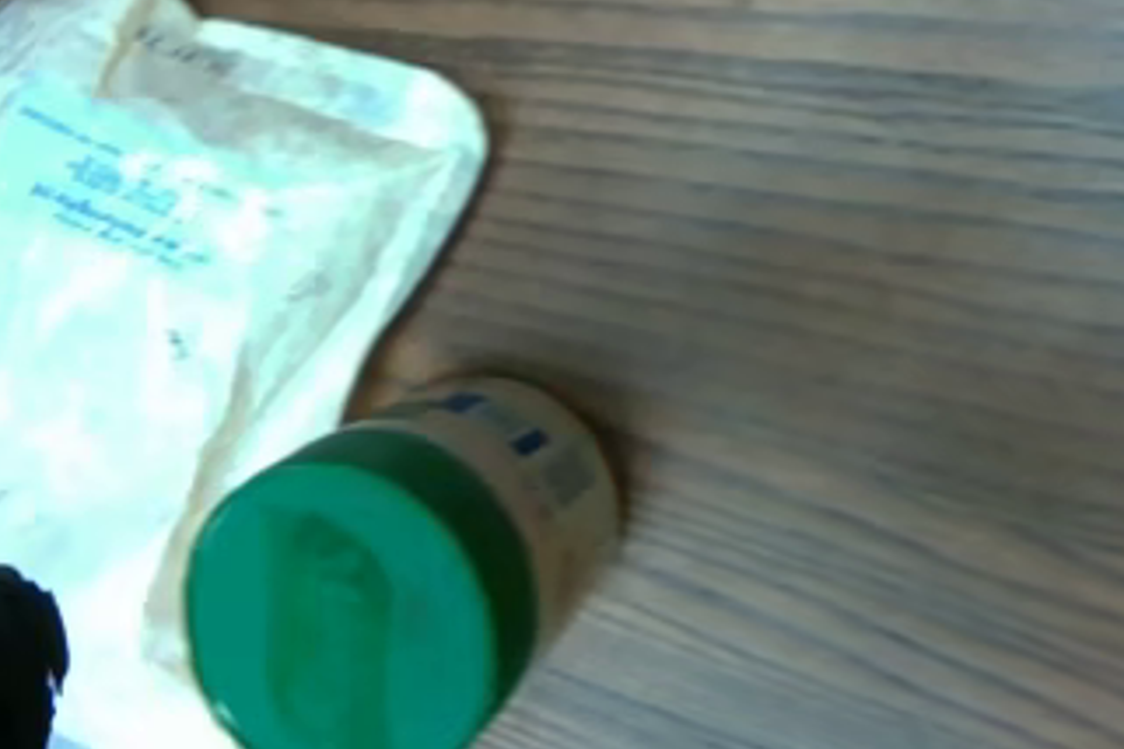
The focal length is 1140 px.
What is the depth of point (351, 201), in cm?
27.1
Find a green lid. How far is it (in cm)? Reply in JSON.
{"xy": [358, 586], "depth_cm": 20.7}
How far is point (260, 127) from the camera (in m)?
0.274
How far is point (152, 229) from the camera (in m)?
0.270
